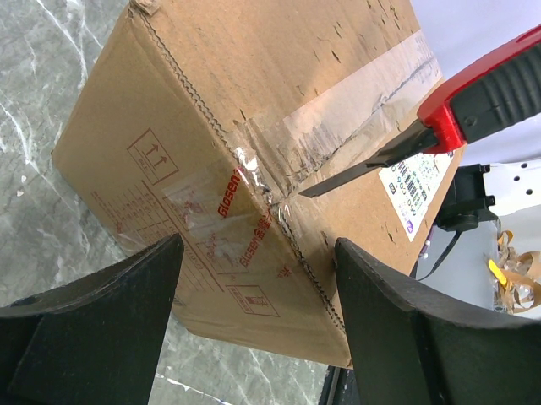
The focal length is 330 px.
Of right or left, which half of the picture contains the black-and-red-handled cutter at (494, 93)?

Right

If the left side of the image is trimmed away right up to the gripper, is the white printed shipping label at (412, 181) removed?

No

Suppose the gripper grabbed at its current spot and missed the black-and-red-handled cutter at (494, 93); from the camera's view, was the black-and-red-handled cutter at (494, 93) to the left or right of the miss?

Right

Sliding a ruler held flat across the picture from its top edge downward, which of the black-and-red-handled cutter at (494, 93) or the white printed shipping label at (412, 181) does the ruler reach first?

The black-and-red-handled cutter

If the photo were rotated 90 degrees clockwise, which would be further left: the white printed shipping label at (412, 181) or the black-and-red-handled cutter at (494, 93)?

The white printed shipping label

